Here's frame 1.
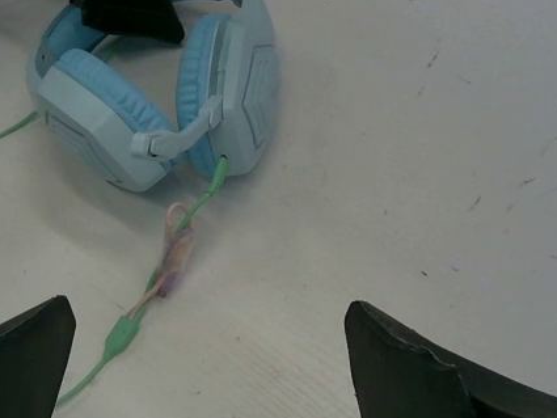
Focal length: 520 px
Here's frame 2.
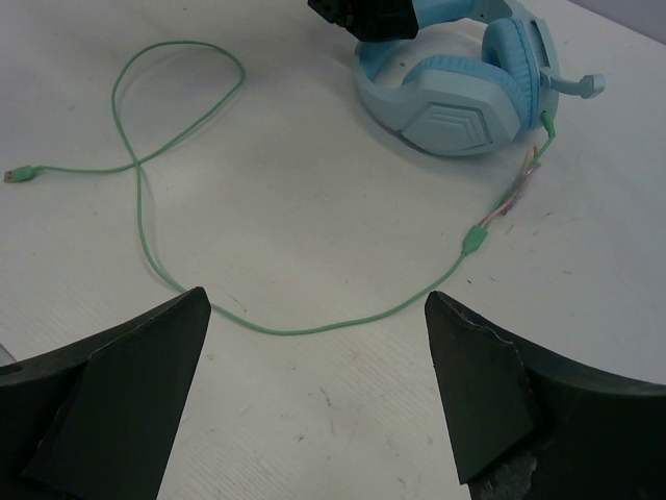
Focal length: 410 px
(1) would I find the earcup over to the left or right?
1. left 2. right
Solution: 2
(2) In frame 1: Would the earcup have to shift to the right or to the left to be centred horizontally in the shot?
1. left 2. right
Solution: 2
